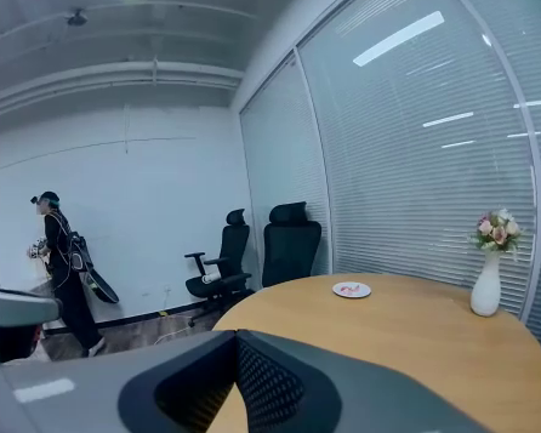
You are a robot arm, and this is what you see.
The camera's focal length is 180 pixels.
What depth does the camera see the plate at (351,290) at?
0.70 m.
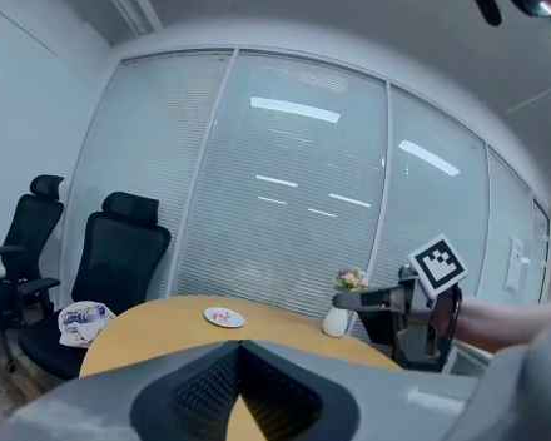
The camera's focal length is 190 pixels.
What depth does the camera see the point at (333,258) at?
1.05 m.
